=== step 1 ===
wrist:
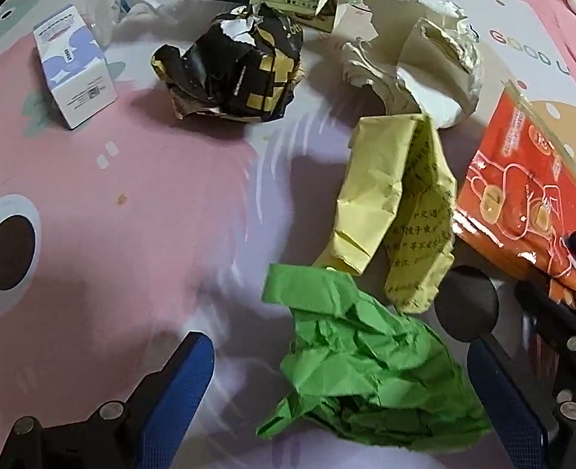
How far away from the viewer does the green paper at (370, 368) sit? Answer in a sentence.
The camera is separated from the green paper at (370, 368) by 111 millimetres.

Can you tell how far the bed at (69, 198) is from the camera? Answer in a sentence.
From the viewpoint of this photo, the bed at (69, 198) is 165 millimetres away.

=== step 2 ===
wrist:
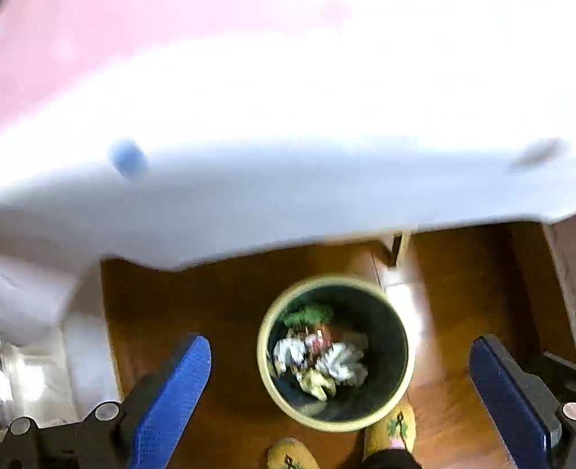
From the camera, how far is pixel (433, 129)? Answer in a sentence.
Seen from the camera, pixel (433, 129) lies at a depth of 154 millimetres.

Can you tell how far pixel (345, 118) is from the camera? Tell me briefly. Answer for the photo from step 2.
Pixel (345, 118) sits 151 millimetres from the camera.

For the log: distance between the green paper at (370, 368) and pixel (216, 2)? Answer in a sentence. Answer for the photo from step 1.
The estimated distance from pixel (216, 2) to the green paper at (370, 368) is 226 millimetres.

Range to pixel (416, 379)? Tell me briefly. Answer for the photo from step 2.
The depth of pixel (416, 379) is 700 millimetres.

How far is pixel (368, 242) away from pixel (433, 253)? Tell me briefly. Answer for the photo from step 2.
The distance from pixel (368, 242) to pixel (433, 253) is 164 millimetres.

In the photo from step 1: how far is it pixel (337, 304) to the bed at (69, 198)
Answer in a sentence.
In the real scene, pixel (337, 304) and the bed at (69, 198) are separated by 151 millimetres, point to point.

